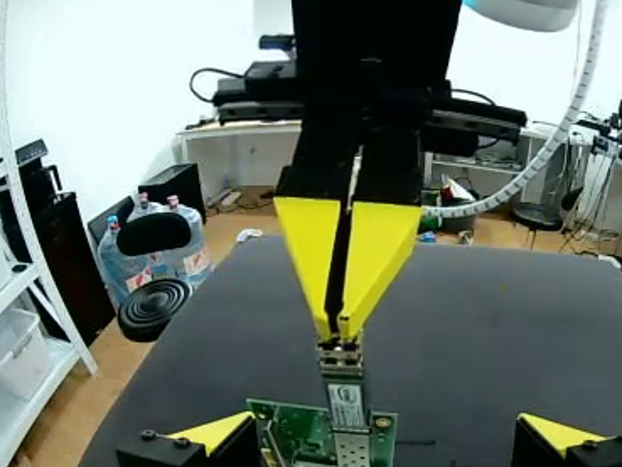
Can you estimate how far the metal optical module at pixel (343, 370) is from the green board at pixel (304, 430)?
55 mm.
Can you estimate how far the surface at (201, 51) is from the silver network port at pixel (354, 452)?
3285 mm.
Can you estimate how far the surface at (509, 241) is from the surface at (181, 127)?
2666 mm.
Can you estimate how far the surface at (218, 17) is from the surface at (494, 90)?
2520 mm.
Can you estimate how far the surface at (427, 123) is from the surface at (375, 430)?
136 mm.
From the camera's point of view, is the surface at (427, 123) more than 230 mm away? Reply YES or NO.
NO.
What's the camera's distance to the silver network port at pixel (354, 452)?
133 mm.
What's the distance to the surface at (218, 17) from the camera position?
2830 mm.
